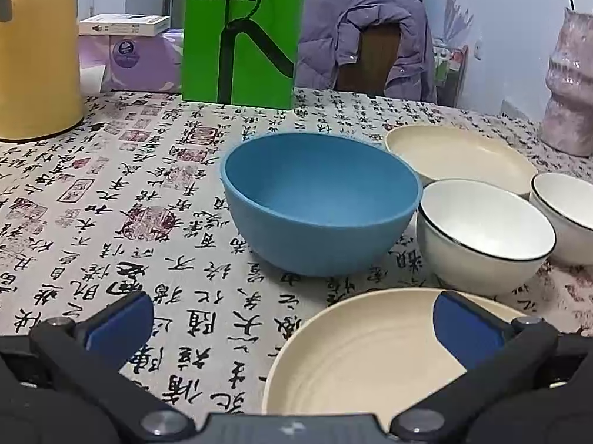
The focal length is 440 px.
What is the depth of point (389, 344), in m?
0.259
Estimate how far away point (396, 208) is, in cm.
33.2
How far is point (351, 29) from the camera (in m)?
1.239
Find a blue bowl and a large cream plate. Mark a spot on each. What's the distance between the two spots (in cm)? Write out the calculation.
Blue bowl: pixel (317, 205), depth ≈ 37.6 cm
Large cream plate: pixel (370, 353), depth ≈ 25.2 cm
Difference across the image ≈ 9.0 cm
Depth difference = 37.6 − 25.2 = 12.4 cm
Distance = √(difference across the image² + depth difference²) = √(9.0² + 12.4²) = 15.3 cm
